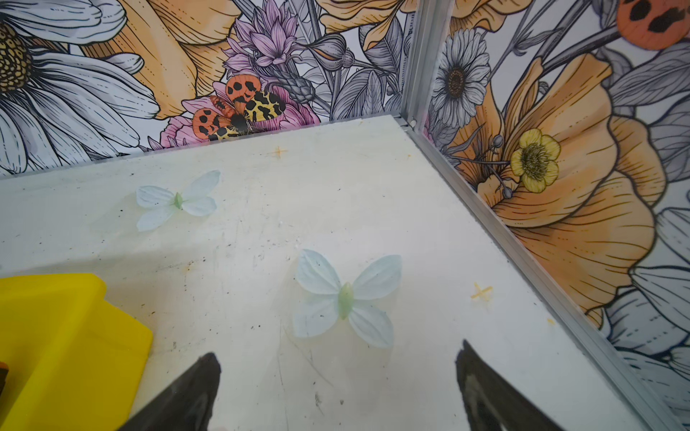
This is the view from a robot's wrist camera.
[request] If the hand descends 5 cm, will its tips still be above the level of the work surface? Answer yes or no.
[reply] Yes.
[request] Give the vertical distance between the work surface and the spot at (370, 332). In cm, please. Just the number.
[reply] 0.0
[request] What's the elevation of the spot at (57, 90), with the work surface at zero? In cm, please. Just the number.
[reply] 8.4
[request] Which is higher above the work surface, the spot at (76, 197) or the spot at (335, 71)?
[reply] spot at (335, 71)
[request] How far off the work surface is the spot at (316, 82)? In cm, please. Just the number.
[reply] 5.0
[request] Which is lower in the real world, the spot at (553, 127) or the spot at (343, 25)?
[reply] spot at (553, 127)
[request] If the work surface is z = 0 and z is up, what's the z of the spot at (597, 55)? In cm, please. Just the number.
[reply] 13.6
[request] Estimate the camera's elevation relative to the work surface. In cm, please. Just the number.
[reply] 20.9
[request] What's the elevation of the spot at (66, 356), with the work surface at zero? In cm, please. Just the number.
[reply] 7.5
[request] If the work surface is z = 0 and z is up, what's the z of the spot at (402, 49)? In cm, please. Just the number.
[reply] 8.0
